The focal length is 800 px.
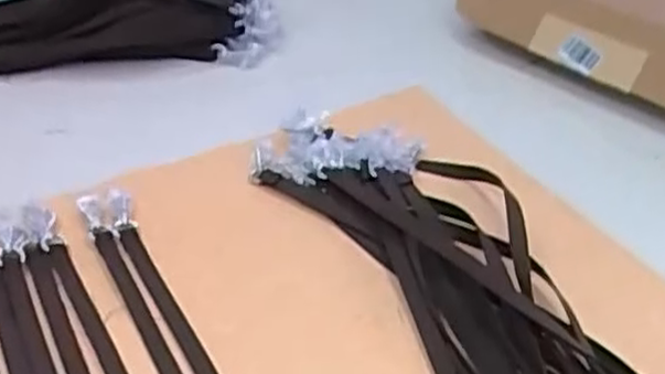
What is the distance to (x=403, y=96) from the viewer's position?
904 mm

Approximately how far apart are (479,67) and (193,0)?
0.372 metres

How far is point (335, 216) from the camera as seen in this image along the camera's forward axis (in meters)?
0.766

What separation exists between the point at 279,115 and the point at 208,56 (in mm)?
127

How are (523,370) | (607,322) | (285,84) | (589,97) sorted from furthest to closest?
(285,84), (589,97), (607,322), (523,370)

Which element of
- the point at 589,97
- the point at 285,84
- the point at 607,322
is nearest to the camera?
the point at 607,322

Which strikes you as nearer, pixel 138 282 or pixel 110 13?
pixel 138 282

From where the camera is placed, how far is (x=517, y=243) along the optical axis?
69.4 centimetres

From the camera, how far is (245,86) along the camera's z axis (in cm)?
103.8

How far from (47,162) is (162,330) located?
36.8 centimetres

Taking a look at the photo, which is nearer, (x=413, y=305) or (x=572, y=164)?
(x=413, y=305)

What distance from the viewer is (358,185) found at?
770mm

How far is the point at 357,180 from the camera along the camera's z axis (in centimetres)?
77.7

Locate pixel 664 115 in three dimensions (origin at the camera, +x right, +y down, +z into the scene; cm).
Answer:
(38.0, -8.2, 89.5)

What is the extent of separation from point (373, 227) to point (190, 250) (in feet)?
0.544

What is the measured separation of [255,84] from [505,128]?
328 millimetres

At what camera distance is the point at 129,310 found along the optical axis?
665 millimetres

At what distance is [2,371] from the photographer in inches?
24.34

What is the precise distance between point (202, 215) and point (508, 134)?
1.457 ft

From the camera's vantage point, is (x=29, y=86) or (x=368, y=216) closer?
(x=368, y=216)

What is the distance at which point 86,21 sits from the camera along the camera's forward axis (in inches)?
39.15

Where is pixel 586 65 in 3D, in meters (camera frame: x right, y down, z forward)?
(0.303, -0.145, 0.937)

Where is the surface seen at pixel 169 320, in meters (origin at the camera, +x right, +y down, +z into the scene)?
(-0.131, 0.107, 0.659)
